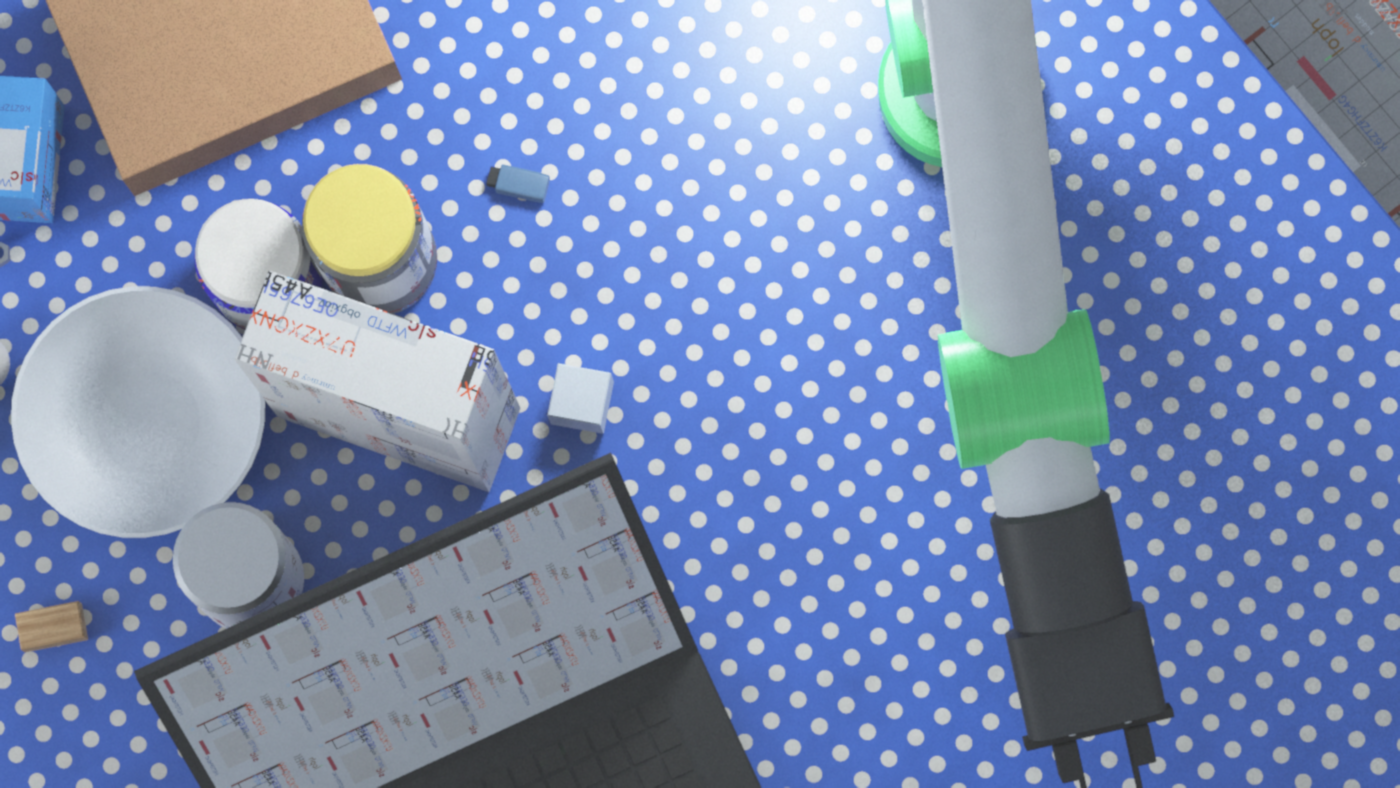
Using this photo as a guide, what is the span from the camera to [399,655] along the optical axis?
3.153m

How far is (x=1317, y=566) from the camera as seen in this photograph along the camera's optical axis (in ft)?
10.674

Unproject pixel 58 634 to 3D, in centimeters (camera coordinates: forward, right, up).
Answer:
(326.2, -43.1, -16.2)

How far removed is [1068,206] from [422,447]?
0.479m

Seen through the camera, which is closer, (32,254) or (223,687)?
(223,687)

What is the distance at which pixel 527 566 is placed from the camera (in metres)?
3.137

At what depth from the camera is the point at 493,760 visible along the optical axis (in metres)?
3.241

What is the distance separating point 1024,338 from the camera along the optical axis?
283.5 cm

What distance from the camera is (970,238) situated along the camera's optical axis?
9.292ft

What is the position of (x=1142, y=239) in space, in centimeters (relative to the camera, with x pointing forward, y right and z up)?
(329.6, 30.0, 10.5)

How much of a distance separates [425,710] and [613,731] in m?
0.131

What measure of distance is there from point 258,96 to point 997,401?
683 millimetres

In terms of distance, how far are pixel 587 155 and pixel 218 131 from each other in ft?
0.827

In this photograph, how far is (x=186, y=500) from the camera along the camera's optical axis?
3.273 meters

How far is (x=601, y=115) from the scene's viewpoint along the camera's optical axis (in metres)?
3.326

